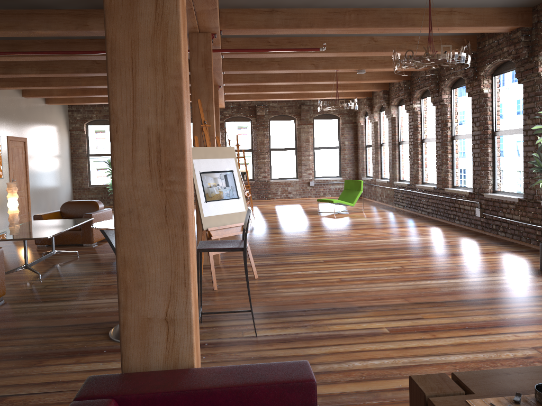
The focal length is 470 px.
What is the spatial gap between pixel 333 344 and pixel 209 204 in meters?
2.32

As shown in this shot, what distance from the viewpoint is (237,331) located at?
12.6 feet

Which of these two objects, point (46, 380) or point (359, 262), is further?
point (359, 262)

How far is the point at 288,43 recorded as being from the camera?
7705 millimetres

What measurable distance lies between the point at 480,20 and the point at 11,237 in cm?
672

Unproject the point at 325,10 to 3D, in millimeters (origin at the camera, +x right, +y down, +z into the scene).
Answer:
(725, -2289, 6267)

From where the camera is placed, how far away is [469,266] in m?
5.77

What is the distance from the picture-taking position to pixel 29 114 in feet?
39.1

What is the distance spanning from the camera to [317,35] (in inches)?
300

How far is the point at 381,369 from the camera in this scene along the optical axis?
3066 millimetres

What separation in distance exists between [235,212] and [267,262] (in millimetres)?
1181

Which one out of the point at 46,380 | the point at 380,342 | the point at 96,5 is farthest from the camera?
the point at 96,5

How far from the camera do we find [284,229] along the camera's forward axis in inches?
363

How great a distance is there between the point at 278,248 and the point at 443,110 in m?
4.72

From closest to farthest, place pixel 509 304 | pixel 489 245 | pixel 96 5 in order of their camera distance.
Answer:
pixel 509 304, pixel 96 5, pixel 489 245

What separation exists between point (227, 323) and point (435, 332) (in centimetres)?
170

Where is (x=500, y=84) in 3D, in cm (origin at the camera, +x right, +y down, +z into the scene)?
(380, -159, 774)

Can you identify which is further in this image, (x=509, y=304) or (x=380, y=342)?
(x=509, y=304)

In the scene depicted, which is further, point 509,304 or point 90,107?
point 90,107

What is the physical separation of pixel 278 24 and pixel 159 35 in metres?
4.69

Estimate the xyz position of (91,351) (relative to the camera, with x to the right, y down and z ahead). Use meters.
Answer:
(-1.35, 1.28, 3.53)

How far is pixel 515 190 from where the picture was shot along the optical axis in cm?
740

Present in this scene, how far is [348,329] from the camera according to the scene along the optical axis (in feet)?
12.5
